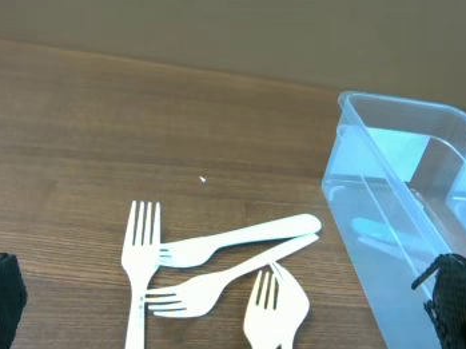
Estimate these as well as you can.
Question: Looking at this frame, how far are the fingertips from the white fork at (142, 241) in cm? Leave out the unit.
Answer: 24.7

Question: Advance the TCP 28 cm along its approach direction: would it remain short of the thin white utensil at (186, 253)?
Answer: No.

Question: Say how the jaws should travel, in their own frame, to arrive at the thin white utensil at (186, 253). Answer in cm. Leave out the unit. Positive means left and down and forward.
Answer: (+3.0, +15.5, +17.3)

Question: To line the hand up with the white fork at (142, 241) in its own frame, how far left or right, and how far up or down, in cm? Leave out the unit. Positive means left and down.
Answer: (+6.4, +15.3)

